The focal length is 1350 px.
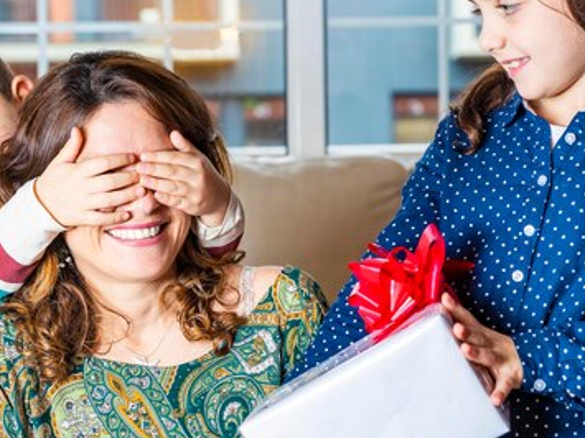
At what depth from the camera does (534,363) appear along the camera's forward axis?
4.46 ft

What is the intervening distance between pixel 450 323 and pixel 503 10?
375 millimetres

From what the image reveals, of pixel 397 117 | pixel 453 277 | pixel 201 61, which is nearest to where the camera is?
pixel 453 277

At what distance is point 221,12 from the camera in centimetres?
519

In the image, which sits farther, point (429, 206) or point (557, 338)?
point (429, 206)

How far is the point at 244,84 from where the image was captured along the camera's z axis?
5.45m

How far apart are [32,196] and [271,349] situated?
0.34 metres

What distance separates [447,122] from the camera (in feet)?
5.53

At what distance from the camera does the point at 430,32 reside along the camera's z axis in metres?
8.98

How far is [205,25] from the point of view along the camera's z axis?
3.52 metres

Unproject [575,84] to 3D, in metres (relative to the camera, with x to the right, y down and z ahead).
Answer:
(0.32, -0.15, 1.51)

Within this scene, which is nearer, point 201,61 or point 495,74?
point 495,74

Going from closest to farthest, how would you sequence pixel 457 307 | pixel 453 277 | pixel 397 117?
pixel 457 307 < pixel 453 277 < pixel 397 117

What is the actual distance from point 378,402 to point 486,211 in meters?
0.35

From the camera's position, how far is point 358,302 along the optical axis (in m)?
1.40

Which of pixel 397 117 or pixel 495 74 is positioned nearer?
pixel 495 74

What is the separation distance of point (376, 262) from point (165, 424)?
37 centimetres

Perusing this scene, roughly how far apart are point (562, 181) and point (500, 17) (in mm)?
194

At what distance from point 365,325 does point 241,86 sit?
4087 mm

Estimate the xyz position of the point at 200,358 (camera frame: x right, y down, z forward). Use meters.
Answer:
(-0.11, 0.17, 1.62)

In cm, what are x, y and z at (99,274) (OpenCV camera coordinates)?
(-23, 7, 161)

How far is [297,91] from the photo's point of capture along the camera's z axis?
3.41 m

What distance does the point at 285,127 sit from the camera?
3519 mm
